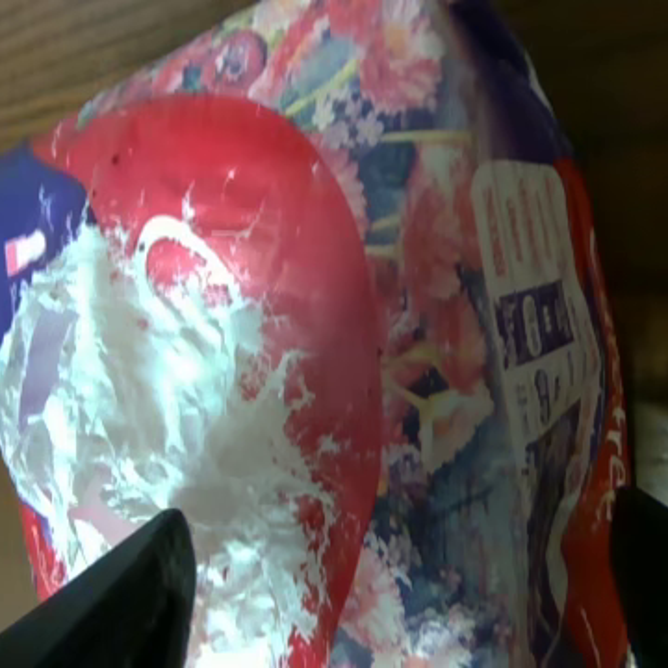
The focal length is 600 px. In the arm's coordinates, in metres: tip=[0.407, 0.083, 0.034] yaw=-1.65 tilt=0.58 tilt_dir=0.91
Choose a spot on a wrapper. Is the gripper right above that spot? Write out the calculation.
Wrapper: pixel (297, 336)
Where the gripper would land: (383, 552)
Offset right in the image ≈ -0.004 m
Offset up in the image ≈ 0.036 m
Image right, in the arm's axes = (cos(yaw), sin(yaw)) = (cos(-1.65), sin(-1.65)) = (-0.079, -0.997)
Image up, in the arm's axes = (-sin(yaw), cos(yaw)) = (0.997, -0.079)
Move = offset right * image right + offset up * image up = -0.004 * (-0.079, -0.997) + 0.036 * (0.997, -0.079) = (0.036, 0.001) m
Target = tip + move = (0.407, 0.083) + (0.036, 0.001) = (0.443, 0.084) m
Distance to move = sqrt(0.036^2 + 0.001^2) = 0.036 m
Lined up (within 0.02 m)? 0.036 >= 0.02, so no
